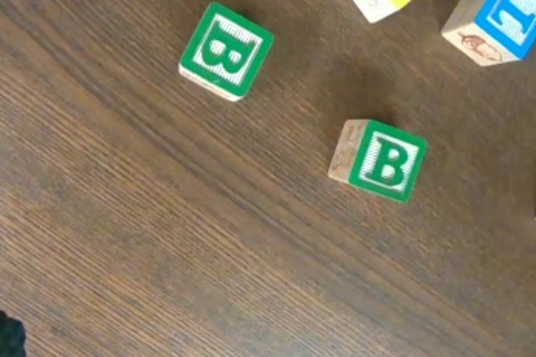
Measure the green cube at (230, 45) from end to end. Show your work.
True span ≈ 3.2 cm
Endpoints: (208, 87), (244, 19)
Span in the image = √((244 - 208)² + (87 - 19)²) = 77 px
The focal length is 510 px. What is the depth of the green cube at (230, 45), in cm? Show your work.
Depth = focal length · true span / span in the image = 510 · 3.2 / 77 = 21.2 cm
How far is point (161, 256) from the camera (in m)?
0.237
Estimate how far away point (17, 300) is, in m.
0.227
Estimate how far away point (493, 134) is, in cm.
26.2
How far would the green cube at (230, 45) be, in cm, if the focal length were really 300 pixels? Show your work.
Depth = focal length · true span / span in the image = 300 · 3.2 / 77 = 12.5 cm
